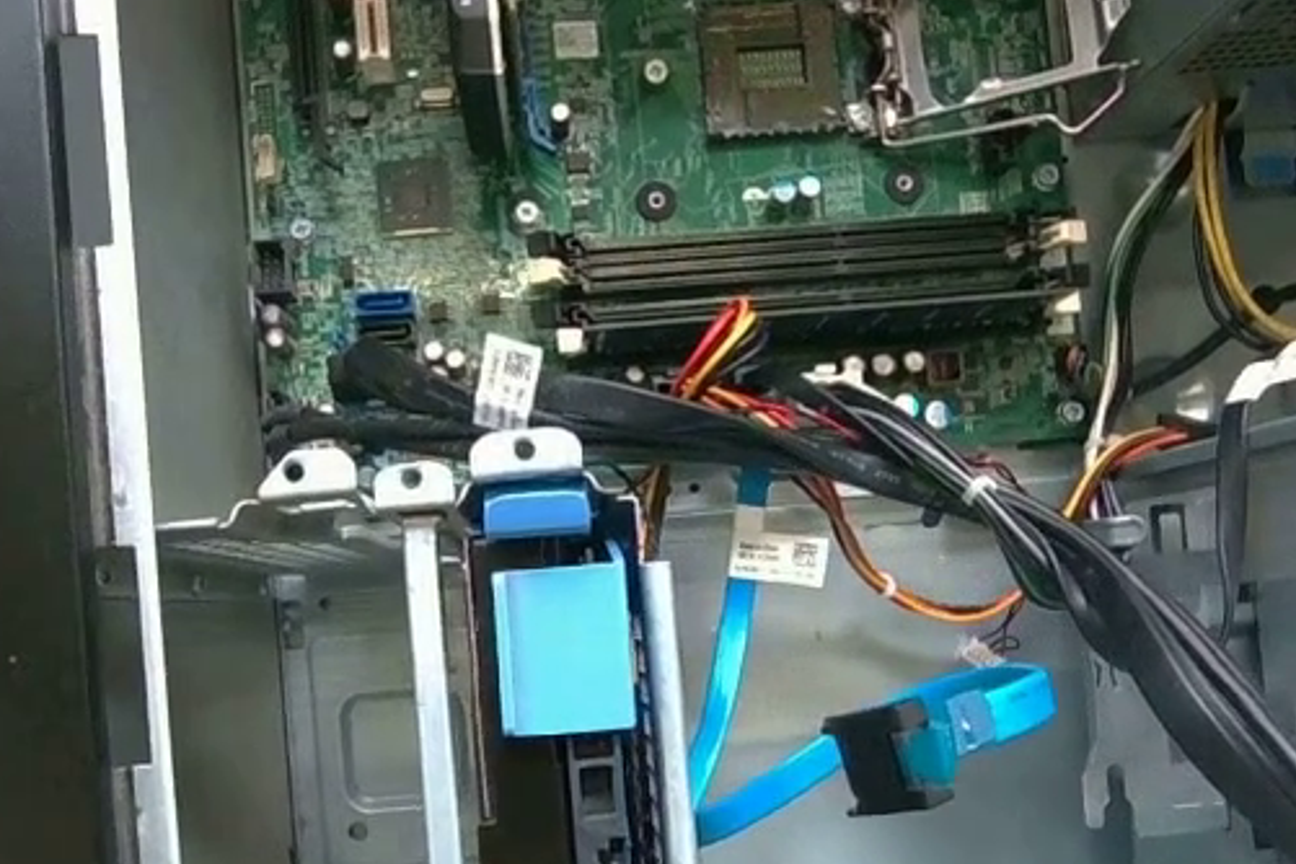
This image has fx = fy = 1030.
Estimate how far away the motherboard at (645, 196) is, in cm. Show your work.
Actual size ≈ 24.3 cm
Opposite edges: (252, 196), (1064, 196)
Apparent size = 1064 − 252 = 812 px
Distance = focal length × actual size ÷ apparent size = 1030 × 24.3 ÷ 812 = 30.8 cm
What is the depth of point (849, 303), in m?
0.296
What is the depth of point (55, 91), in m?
0.146
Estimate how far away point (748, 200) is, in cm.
30.6
